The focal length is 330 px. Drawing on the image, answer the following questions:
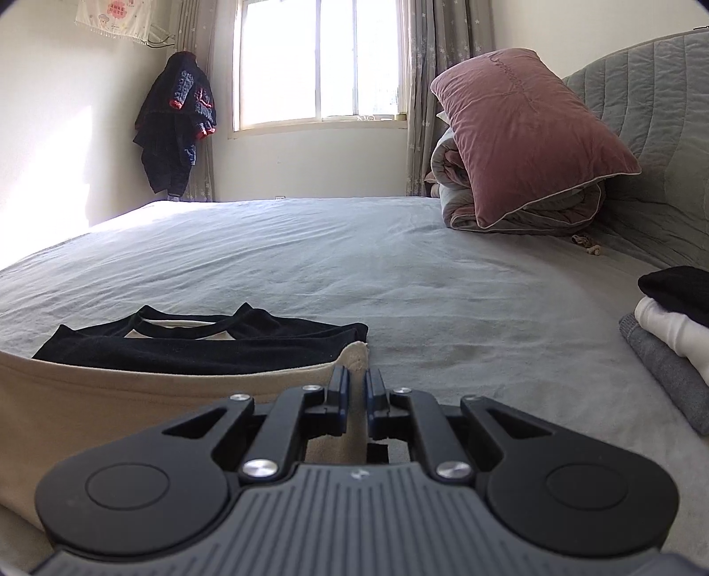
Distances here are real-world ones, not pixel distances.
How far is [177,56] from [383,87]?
5.618ft

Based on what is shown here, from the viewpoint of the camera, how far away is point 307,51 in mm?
2103

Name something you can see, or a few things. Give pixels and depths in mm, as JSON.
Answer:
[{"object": "pink pillow", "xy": [523, 134], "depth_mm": 588}]

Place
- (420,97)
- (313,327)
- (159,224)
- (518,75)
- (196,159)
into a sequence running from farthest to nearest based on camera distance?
(196,159) > (420,97) > (159,224) > (518,75) > (313,327)

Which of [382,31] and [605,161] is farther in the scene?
[382,31]

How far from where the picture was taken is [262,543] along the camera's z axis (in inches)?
1.50

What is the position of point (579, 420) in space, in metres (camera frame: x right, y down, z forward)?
(0.183, 0.104, 0.213)

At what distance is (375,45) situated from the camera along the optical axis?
2.068 metres

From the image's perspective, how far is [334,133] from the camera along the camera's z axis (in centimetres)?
227.5

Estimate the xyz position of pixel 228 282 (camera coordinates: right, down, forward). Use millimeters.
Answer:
(-209, -20, 507)

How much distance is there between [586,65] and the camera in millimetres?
844

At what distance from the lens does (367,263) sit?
0.573 metres

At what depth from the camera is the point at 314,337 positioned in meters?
0.332

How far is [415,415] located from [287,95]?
277.6 centimetres

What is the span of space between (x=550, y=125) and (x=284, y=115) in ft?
7.567

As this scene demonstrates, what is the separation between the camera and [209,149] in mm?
2311

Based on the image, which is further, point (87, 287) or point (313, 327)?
point (87, 287)

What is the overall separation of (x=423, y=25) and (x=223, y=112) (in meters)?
1.686
